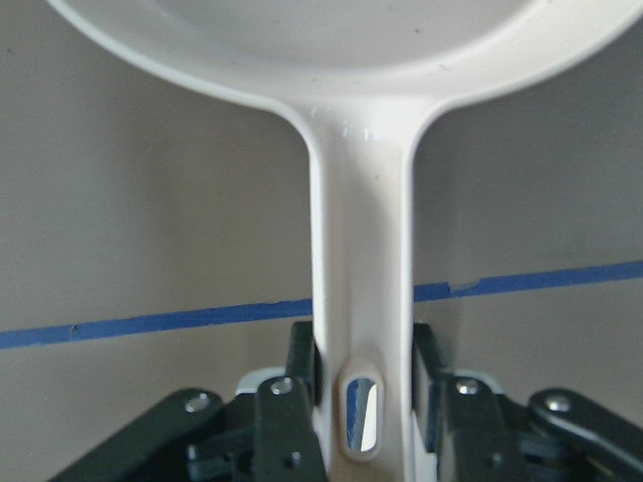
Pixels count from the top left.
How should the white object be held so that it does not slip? It should be gripped firmly on both sides of its narrow handle.
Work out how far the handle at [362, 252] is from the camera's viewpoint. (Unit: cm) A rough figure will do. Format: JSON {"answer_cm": 15}
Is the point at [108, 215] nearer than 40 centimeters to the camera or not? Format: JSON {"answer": true}
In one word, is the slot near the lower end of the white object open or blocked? Open
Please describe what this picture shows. A white utensil-like object with a slotted handle and a wide, rounded upper part is positioned between black gripper fingers, above a grey surface crossed by a strip of blue tape.
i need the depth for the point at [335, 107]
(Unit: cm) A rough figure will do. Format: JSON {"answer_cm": 15}
